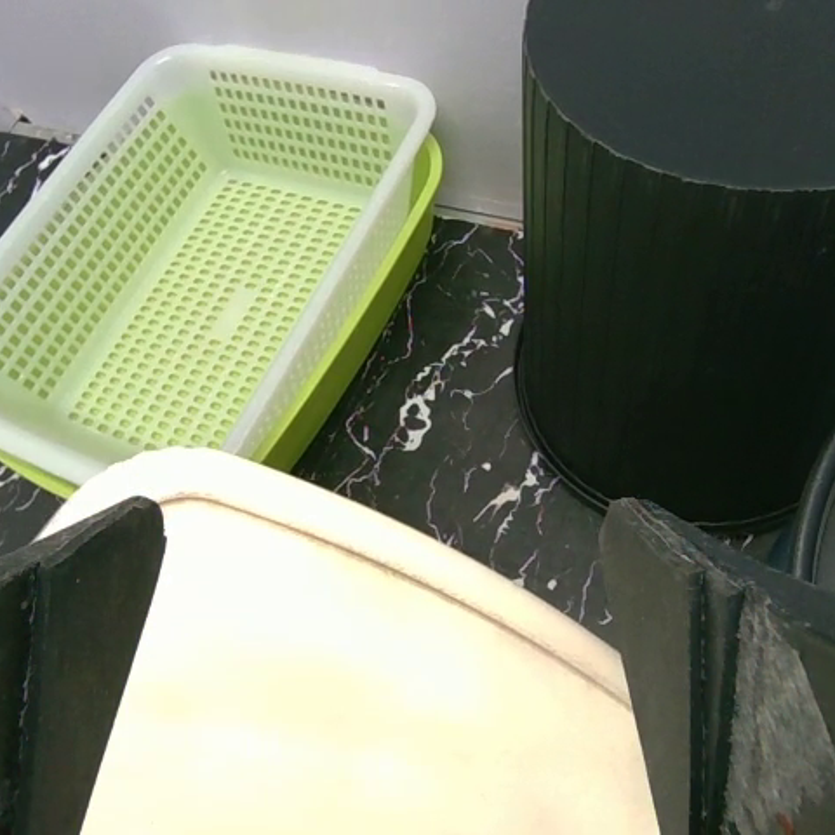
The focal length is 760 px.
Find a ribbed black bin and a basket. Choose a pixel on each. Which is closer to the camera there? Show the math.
Ribbed black bin: at (771, 140), depth ~ 24.3 cm
Basket: at (136, 334), depth ~ 60.6 cm
Compare the depths: 24.3 < 60.6
Answer: ribbed black bin
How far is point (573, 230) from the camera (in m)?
0.308
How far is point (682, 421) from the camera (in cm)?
36.4
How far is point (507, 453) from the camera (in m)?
0.511
